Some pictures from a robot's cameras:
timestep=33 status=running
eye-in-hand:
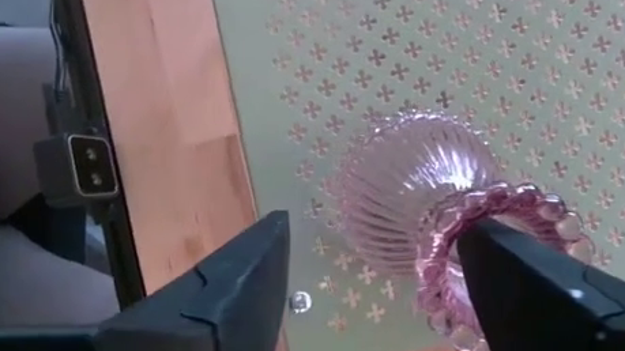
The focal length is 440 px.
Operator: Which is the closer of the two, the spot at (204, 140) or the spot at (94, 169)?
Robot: The spot at (94, 169), by the look of it.
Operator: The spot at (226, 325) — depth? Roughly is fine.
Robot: About 6 cm.
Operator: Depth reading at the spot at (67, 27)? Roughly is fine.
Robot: The camera is 35 cm from the spot at (67, 27).
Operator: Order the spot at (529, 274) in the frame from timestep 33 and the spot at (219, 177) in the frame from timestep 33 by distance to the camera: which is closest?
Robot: I'd say the spot at (529, 274) in the frame from timestep 33.
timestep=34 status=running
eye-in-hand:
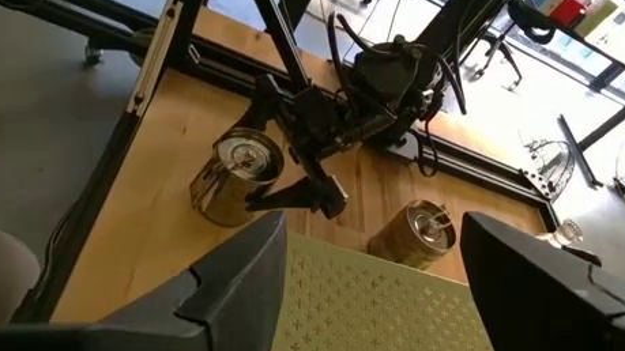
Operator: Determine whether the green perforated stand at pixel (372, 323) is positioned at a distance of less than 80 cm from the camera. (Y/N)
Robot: Y
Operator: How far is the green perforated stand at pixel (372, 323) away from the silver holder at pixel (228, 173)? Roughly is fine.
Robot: approx 21 cm
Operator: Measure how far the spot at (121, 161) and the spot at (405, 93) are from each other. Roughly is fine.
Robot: 33 cm
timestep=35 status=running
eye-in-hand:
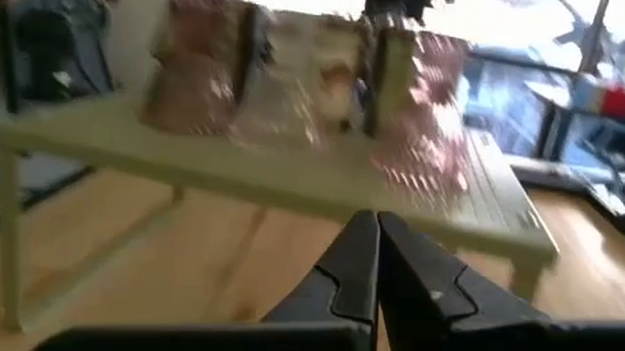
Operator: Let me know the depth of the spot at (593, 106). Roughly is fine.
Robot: About 212 cm.
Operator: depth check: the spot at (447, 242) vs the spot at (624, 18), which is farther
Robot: It's the spot at (624, 18).
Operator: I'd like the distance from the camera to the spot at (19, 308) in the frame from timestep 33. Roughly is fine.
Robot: I'd estimate 46 cm.
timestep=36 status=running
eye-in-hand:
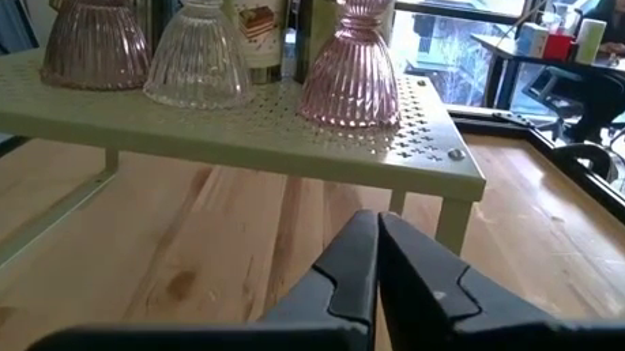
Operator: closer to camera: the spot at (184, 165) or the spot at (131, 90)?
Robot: The spot at (131, 90) is the nearer one.
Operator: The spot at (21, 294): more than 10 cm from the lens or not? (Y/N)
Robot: Y
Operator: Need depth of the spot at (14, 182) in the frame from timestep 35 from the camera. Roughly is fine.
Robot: Its depth is about 28 cm.
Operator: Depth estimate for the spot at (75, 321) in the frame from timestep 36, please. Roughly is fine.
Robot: 30 cm, roughly.
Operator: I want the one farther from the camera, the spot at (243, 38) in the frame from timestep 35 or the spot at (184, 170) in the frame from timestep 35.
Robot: The spot at (243, 38) in the frame from timestep 35, by depth.
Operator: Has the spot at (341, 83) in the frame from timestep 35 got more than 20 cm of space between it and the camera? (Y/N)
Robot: Y
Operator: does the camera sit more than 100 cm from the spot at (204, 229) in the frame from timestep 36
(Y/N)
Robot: N
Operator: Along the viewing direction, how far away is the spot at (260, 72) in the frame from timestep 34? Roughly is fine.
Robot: 69 cm.
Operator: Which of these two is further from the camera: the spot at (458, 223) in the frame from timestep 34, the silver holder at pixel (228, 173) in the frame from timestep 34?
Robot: I'd go with the spot at (458, 223) in the frame from timestep 34.
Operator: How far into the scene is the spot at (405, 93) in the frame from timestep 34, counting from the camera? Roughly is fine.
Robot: I'd say 49 cm.
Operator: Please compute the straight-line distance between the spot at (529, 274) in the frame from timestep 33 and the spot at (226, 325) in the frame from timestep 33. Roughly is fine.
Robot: Close to 5 cm.
